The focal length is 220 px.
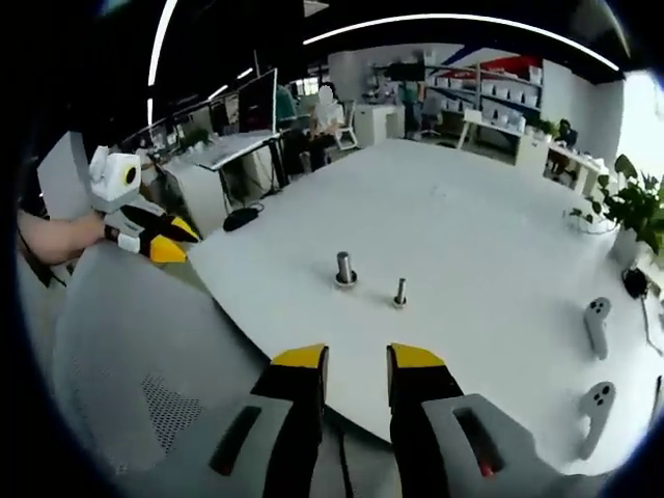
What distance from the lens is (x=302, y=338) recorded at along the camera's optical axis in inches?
11.66

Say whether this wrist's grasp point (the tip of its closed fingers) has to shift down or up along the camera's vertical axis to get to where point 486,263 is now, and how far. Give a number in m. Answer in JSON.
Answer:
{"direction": "up", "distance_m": 0.028}

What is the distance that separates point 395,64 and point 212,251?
4529 millimetres

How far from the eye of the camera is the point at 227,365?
26.1 centimetres

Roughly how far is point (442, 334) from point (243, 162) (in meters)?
2.784

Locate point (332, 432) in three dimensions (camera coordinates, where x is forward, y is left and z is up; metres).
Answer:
(0.194, 0.019, -0.219)

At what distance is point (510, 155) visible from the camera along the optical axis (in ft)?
10.662

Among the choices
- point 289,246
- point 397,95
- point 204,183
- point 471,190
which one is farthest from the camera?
point 397,95

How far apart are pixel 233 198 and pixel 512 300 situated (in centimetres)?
284.8

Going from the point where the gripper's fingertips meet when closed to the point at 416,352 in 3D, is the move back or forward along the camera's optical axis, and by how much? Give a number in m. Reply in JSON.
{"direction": "back", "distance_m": 0.036}

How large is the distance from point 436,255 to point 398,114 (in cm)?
402.9

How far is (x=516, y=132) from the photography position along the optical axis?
76.38 inches

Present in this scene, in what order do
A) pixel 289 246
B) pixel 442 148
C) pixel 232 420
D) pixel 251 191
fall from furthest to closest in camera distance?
pixel 251 191 → pixel 442 148 → pixel 289 246 → pixel 232 420

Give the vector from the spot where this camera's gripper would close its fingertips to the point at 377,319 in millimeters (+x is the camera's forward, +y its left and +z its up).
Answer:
(185, -32, -48)

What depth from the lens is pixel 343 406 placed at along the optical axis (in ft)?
0.711

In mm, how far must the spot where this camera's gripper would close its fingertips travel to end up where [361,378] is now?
160

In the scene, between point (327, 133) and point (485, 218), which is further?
point (327, 133)

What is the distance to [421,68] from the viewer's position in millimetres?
2806

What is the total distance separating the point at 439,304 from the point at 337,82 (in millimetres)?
6029

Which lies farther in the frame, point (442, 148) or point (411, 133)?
point (411, 133)

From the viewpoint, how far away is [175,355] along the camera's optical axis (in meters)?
0.237

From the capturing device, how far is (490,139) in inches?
143.49

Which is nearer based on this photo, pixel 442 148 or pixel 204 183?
pixel 442 148

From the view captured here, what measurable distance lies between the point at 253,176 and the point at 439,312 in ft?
8.607

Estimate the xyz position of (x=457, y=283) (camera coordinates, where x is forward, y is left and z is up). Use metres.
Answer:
(0.344, -0.188, -0.060)

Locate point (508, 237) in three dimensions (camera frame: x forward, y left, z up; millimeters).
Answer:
(423, -384, 29)

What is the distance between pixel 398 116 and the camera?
3.475m
